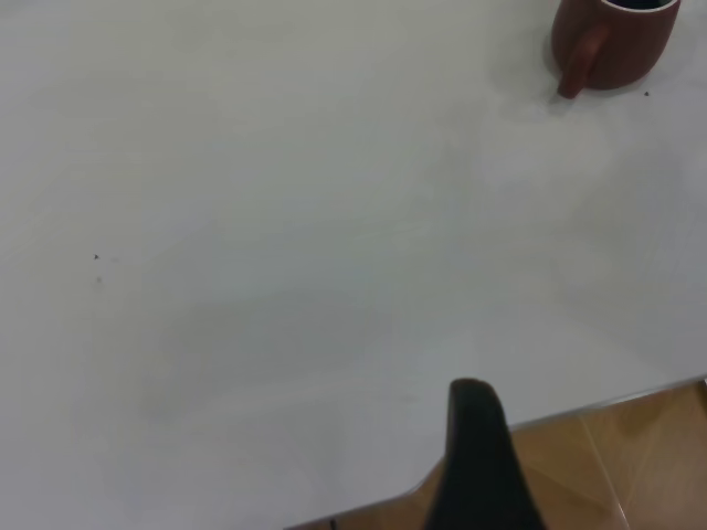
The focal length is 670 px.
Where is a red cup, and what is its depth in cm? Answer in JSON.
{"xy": [613, 45], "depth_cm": 53.7}
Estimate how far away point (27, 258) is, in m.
0.538
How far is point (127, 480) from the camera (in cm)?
46.2
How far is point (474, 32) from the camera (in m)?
0.634
